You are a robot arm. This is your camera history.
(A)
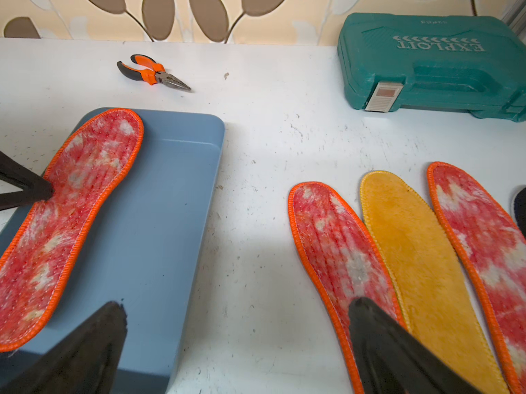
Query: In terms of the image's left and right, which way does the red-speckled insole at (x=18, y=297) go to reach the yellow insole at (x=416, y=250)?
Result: Right.
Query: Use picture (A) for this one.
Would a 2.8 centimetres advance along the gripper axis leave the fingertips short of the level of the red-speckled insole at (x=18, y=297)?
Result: Yes.
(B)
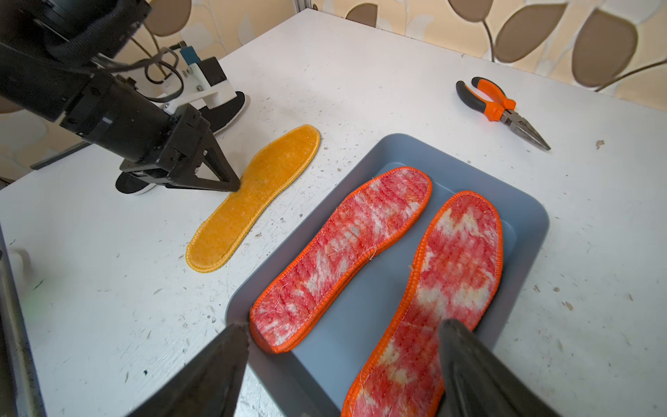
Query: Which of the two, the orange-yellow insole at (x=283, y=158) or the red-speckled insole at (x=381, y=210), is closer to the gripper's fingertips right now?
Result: The red-speckled insole.
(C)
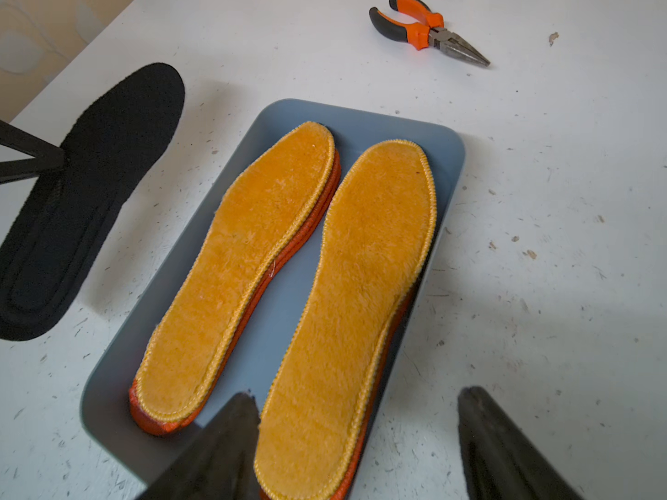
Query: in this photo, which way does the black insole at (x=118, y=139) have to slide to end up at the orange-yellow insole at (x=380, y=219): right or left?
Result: Right.
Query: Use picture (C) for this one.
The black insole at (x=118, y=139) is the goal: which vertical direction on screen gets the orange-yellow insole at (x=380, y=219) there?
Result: Up.
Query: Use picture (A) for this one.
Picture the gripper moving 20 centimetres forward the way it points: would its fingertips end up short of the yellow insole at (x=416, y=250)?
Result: No.
